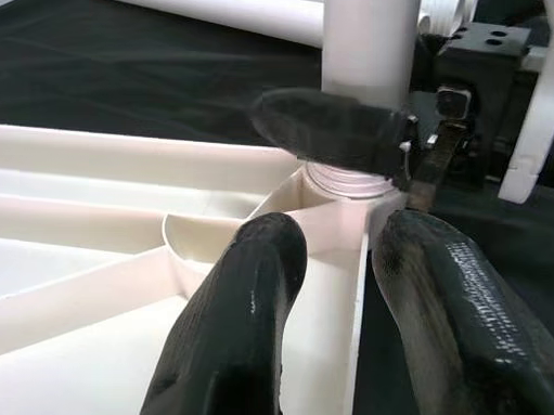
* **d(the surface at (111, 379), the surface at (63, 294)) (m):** 0.043
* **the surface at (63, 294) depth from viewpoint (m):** 0.195
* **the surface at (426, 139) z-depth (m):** 0.179
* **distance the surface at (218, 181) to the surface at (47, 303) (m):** 0.108
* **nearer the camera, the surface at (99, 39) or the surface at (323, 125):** surface at (323, 125)
